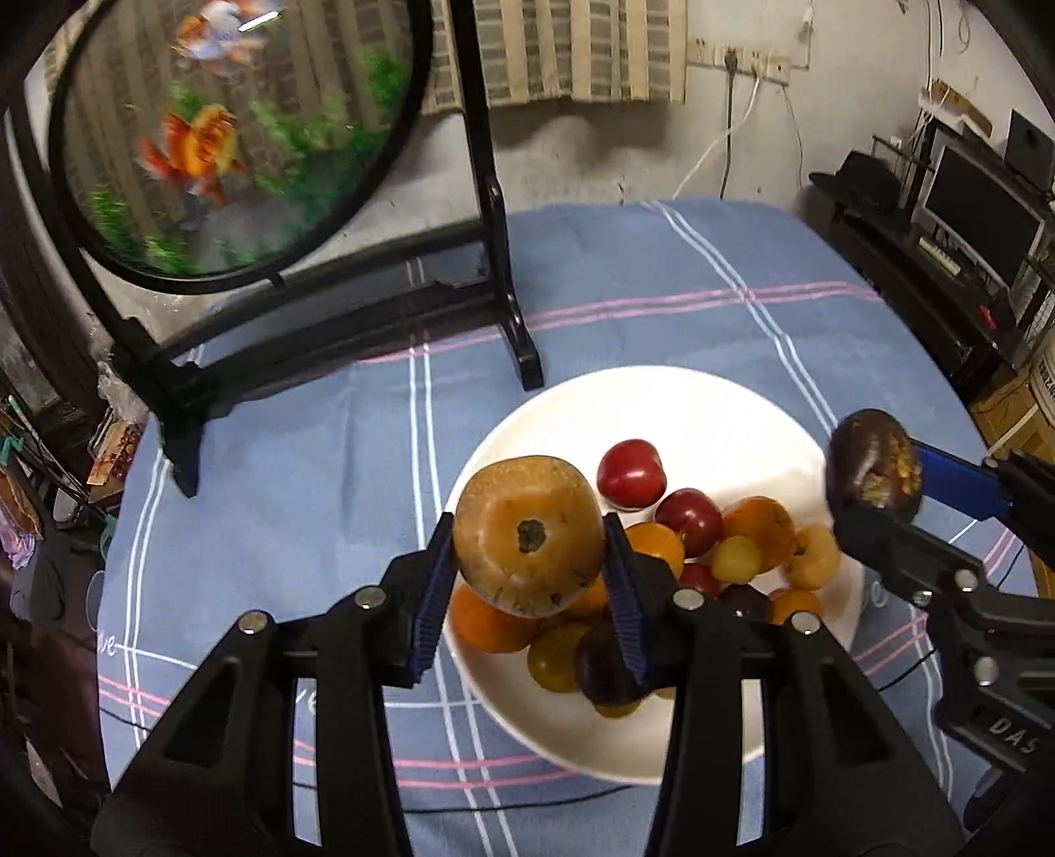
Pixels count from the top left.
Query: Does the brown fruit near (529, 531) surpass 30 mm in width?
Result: Yes
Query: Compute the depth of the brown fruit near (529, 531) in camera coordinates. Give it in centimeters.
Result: Estimated at 10.2 cm.
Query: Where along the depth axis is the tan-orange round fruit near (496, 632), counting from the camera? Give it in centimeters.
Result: Depth: 17.1 cm.
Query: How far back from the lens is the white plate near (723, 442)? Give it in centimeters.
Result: Approximately 25.4 cm.
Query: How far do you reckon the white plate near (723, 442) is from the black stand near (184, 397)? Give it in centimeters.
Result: That's roughly 46.9 cm.
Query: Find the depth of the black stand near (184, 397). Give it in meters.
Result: 0.289 m or so.
